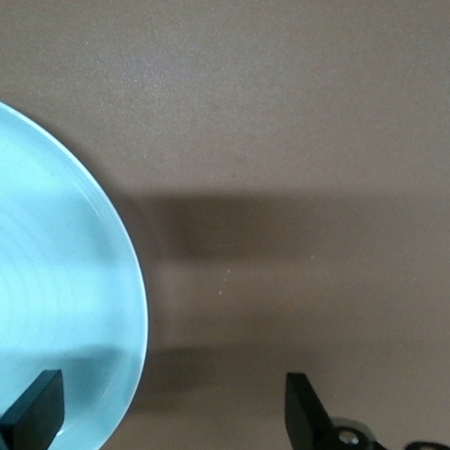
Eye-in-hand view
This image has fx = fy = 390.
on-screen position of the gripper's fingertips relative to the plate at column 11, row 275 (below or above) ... below
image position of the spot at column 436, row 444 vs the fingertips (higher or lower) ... lower
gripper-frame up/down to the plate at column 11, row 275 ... up 0.044 metres
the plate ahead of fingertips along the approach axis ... 0.011 metres
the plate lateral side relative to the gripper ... left
